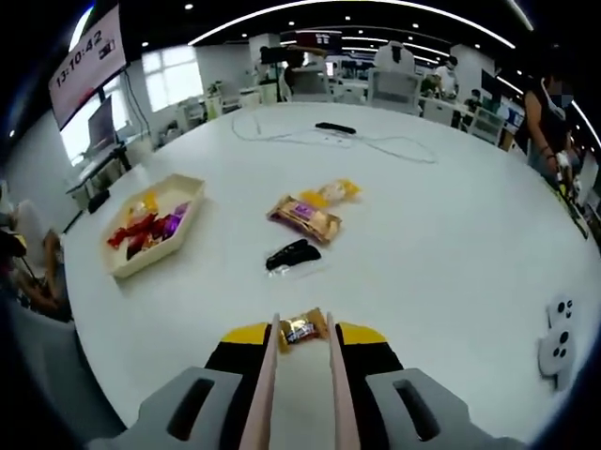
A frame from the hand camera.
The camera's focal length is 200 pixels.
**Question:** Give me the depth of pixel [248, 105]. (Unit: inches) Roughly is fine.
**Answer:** around 33 in

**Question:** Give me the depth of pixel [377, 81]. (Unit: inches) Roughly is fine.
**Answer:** around 48 in

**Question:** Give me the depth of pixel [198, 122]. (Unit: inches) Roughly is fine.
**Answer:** around 141 in

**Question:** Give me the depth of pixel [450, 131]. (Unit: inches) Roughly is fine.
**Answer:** around 22 in

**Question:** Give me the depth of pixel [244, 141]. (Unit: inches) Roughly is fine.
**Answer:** around 18 in

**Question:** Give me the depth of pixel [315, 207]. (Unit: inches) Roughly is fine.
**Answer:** around 9 in

